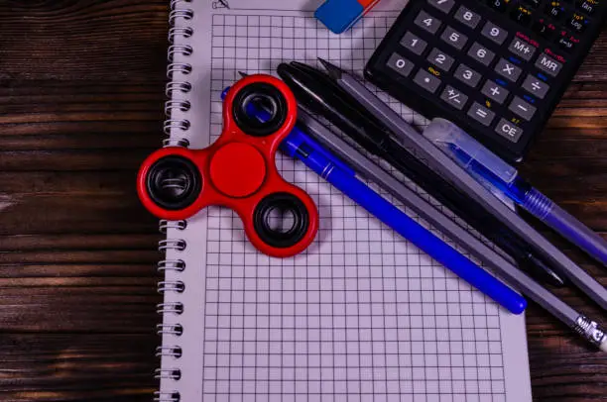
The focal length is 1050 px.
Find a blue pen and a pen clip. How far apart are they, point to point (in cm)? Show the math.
Blue pen: at (394, 216), depth: about 41.7 cm
Pen clip: at (467, 150), depth: about 42.3 cm
Offset across the image: about 4.0 cm
Depth offset = 42.3 - 41.7 = 0.6 cm
Straight-line distance = sqrt(offset across the image^2 + depth offset^2) = sqrt(4.0^2 + 0.6^2) = 4.0 cm
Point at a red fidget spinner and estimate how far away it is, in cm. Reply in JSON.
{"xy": [238, 171], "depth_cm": 41.0}
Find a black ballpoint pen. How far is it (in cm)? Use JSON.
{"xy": [403, 160], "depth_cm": 42.6}
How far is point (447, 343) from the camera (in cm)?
41.4
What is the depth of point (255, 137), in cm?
41.4
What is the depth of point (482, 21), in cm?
43.5
